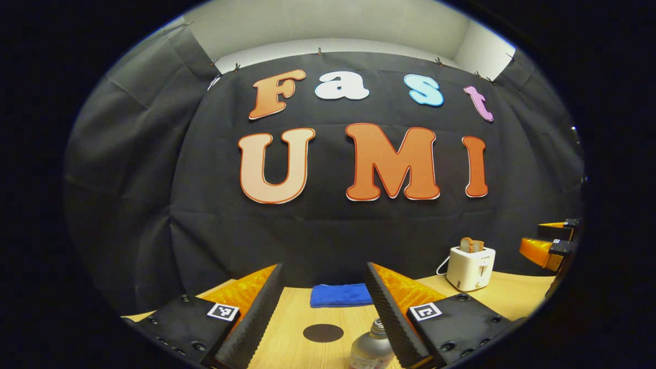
Input: From where this photo was taken, how far away is the surface at x=318, y=135?
Output: Approx. 67.9 centimeters.
Input: From the camera's viewpoint, is the folded blue cloth at x=340, y=295 closer in than the surface at x=361, y=140? Return a boolean.
Output: True
Input: Is the surface at x=395, y=87 out past 50 centimeters from the camera? Return a boolean.
Output: True
Input: depth from camera for the surface at x=173, y=152
Output: Approx. 66.2 centimeters.
Input: what is distance between the surface at x=361, y=140 and the folded blue cloth at x=340, y=295
Output: Approx. 63.2 centimeters.
Input: Calculate the distance from the surface at x=173, y=152 to the surface at x=395, y=87.
Output: Approx. 122.0 centimeters.
